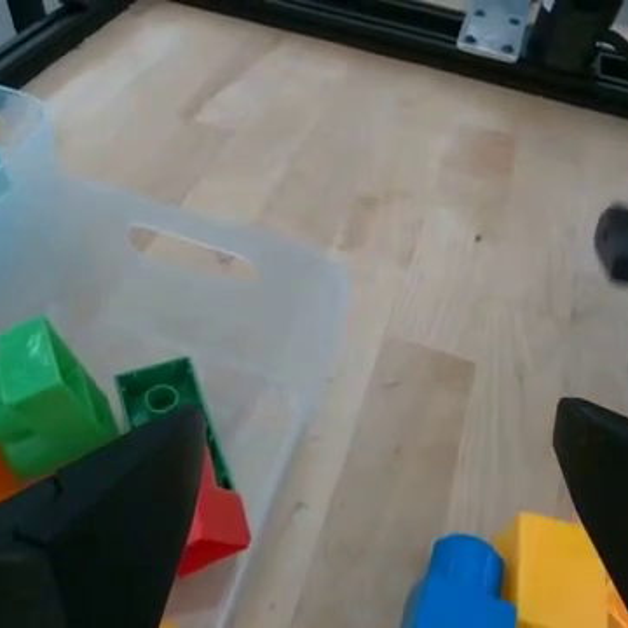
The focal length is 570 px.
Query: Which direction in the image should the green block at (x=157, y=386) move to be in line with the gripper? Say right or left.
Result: right
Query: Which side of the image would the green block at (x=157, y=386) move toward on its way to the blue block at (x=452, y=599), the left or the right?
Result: right
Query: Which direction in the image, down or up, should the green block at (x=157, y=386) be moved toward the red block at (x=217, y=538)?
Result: down
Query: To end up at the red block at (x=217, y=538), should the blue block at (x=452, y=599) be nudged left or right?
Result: left
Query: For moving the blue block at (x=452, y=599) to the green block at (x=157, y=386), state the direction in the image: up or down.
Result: up
